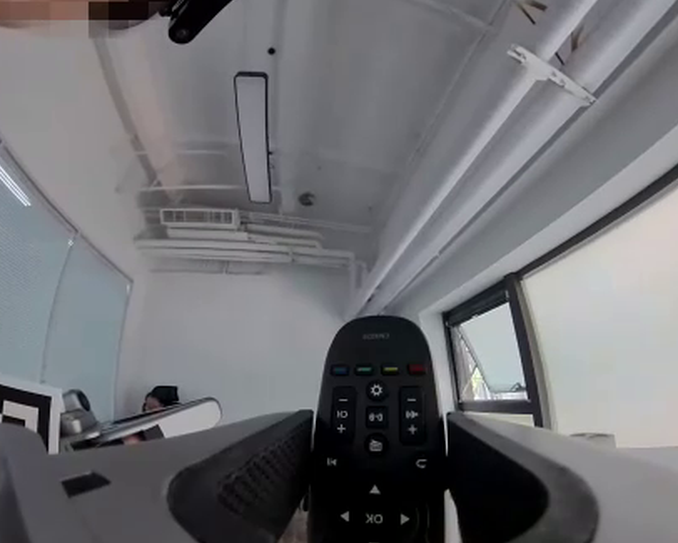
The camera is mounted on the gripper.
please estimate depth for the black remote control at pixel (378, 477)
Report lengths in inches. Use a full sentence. The estimated depth of the black remote control at pixel (378, 477) from the camera is 3.2 inches.
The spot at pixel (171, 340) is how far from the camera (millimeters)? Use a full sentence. Along the camera's viewing axis, the spot at pixel (171, 340) is 2817 millimeters out.
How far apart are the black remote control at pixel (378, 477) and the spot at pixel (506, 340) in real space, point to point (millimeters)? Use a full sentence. As the crow flies, the black remote control at pixel (378, 477) to the spot at pixel (506, 340) is 2078 millimeters.
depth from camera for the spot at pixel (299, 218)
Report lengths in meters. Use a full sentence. The spot at pixel (299, 218) has a depth from the camera of 3.247 meters.
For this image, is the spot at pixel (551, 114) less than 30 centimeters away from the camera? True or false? False
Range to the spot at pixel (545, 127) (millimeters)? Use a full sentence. The distance from the camera to the spot at pixel (545, 127) is 716 millimeters.
